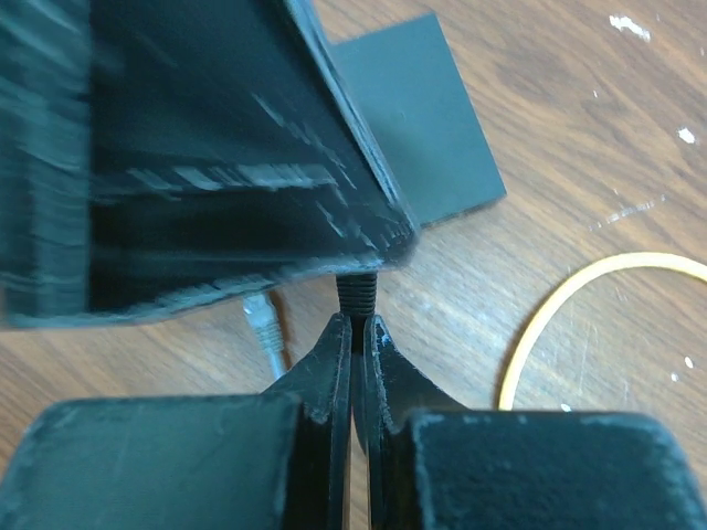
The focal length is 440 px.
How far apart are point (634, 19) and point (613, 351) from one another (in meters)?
0.183

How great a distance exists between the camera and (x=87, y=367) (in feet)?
0.730

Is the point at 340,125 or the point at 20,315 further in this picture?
the point at 340,125

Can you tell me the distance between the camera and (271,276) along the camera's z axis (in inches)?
3.54

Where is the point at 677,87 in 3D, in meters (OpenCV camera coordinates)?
(0.172, -0.100, 0.234)

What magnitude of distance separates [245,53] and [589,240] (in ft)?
0.686

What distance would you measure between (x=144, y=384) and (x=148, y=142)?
0.189 metres

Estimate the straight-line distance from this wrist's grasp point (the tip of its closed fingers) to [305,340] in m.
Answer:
0.080

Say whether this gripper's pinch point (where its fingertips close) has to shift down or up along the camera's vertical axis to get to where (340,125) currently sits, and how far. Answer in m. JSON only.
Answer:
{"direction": "up", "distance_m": 0.046}

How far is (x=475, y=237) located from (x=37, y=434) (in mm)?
213

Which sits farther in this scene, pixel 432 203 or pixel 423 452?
pixel 432 203

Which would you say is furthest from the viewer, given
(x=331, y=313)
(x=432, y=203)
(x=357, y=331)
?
(x=331, y=313)

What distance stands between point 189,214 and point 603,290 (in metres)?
0.214

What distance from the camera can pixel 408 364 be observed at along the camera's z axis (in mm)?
103

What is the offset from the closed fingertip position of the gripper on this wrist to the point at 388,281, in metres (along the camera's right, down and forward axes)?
(0.015, -0.013, 0.076)

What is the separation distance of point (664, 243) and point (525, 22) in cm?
14.2

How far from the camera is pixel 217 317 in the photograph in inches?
8.84

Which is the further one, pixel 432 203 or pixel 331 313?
pixel 331 313

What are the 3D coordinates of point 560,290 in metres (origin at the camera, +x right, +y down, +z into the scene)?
(0.102, 0.010, 0.222)

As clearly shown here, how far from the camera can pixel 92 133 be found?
0.061 m

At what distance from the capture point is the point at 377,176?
0.095 m

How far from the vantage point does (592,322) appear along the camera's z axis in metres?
0.221

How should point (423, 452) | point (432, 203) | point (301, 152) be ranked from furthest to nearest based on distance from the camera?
1. point (432, 203)
2. point (301, 152)
3. point (423, 452)

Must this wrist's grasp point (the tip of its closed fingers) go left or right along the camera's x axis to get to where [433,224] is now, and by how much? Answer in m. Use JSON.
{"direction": "right", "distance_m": 0.039}

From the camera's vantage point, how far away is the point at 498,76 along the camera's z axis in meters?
0.236

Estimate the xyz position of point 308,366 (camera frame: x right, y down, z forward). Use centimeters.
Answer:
(-1.2, 2.2, 10.0)

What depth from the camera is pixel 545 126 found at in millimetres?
232
